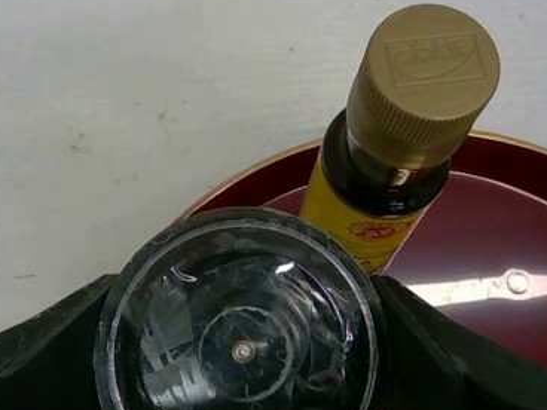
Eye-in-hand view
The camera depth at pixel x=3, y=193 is 272 mm.
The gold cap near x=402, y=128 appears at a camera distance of 123 mm.
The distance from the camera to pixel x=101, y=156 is 278 mm.
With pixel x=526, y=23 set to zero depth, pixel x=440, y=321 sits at -201 mm.
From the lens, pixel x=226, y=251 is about 126 mm away.
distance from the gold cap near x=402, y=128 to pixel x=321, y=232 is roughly 28 mm
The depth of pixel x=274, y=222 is 129 mm.
